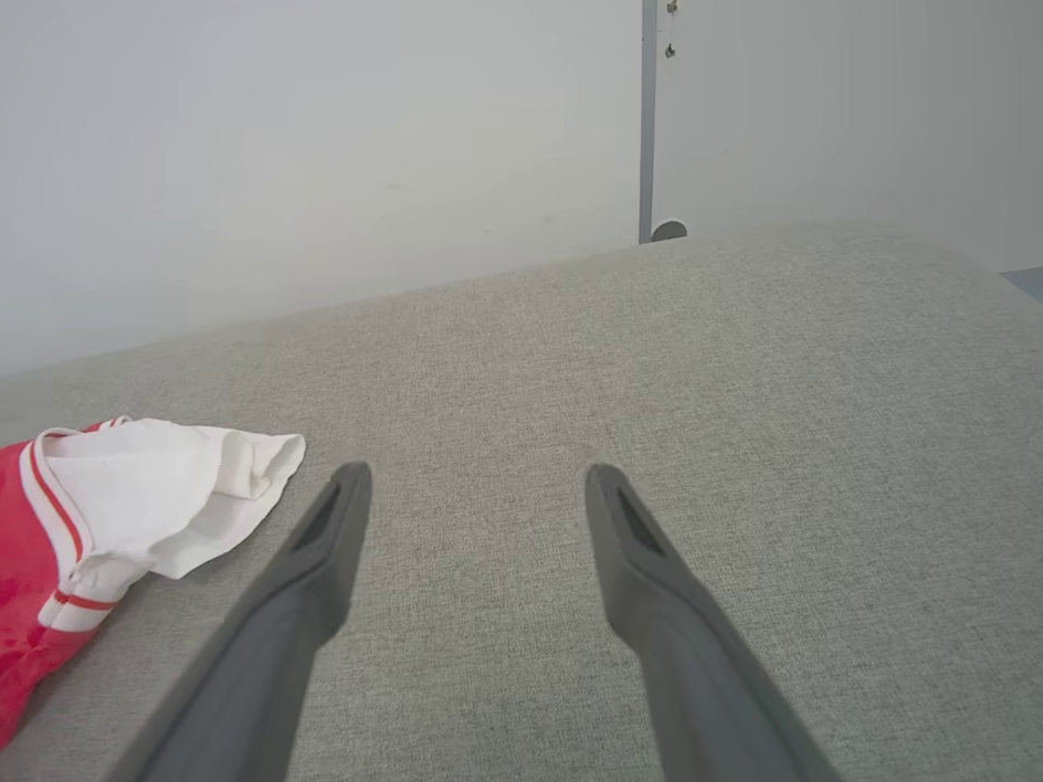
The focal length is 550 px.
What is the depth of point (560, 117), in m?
0.536
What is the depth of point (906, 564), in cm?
20.0
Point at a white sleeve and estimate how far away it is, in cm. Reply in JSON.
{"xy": [175, 487], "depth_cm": 26.3}
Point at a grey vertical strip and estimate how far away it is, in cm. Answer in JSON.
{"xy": [645, 189], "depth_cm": 60.1}
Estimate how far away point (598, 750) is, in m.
0.177
